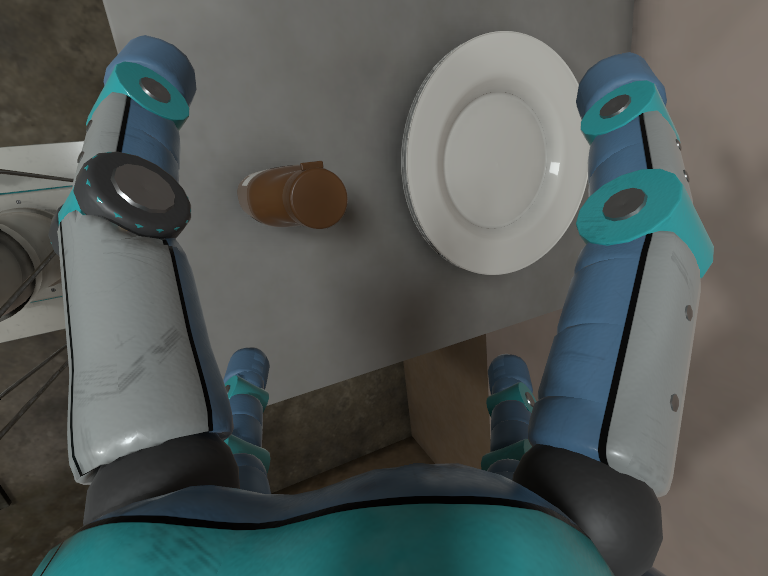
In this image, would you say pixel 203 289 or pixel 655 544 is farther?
pixel 203 289

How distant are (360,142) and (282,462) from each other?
1403 mm

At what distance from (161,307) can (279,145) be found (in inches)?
14.82

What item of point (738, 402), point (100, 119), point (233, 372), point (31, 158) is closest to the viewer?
point (100, 119)

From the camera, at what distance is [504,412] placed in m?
0.131

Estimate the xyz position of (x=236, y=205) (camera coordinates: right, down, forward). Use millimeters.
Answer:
(-145, -81, 387)

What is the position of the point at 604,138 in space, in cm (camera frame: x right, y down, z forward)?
(4.1, -2.7, 7.2)

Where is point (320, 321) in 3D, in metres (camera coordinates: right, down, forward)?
(-0.073, 0.038, 0.452)

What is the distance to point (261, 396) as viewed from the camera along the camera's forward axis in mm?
141

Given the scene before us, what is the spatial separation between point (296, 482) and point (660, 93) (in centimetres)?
172.0

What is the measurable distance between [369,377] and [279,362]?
1.163 m

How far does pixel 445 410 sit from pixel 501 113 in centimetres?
109.7

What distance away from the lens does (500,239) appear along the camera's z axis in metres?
0.492

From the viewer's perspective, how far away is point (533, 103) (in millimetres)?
475

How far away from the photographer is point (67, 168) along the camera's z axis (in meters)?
0.936

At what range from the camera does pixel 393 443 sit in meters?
1.698

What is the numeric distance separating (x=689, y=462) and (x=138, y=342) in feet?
2.614

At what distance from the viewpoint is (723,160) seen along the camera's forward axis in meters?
0.481

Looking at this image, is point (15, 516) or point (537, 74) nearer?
point (537, 74)

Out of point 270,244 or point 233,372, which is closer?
point 233,372

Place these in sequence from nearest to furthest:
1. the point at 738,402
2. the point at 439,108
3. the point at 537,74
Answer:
the point at 439,108 → the point at 537,74 → the point at 738,402

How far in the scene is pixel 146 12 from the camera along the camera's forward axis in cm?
32.5

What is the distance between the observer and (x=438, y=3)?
42.2 centimetres
